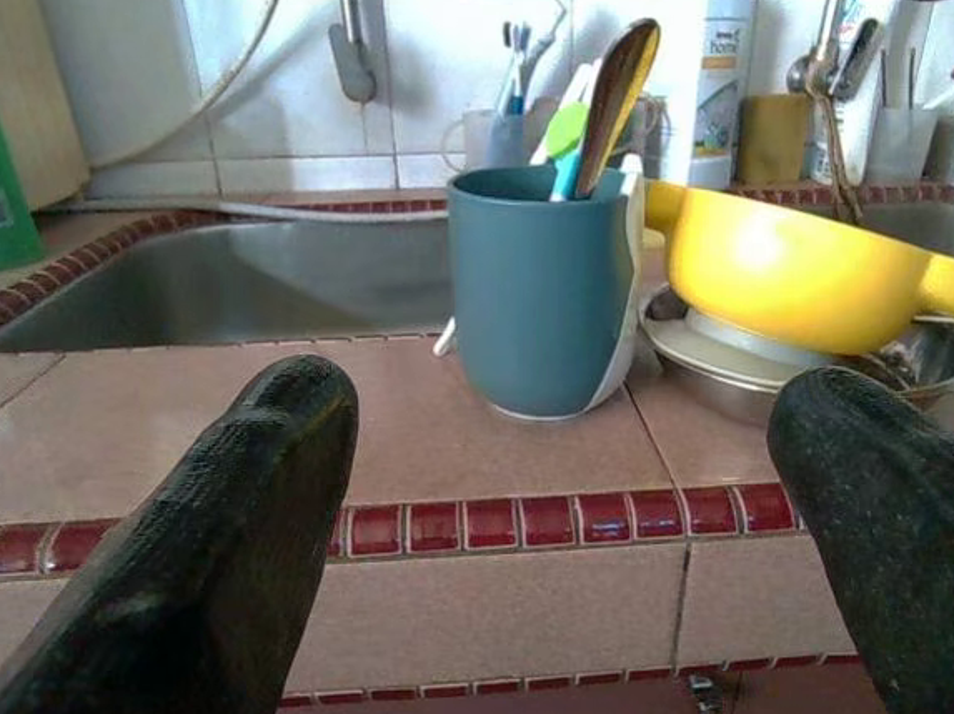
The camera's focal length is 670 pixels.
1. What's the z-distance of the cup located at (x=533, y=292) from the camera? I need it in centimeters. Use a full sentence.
The cup located at (x=533, y=292) lies at roughly 25.6 centimeters from the camera.
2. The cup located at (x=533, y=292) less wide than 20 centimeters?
yes
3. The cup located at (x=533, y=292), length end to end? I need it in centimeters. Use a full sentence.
The longest visible dimension of the cup located at (x=533, y=292) is 12.0 centimeters.
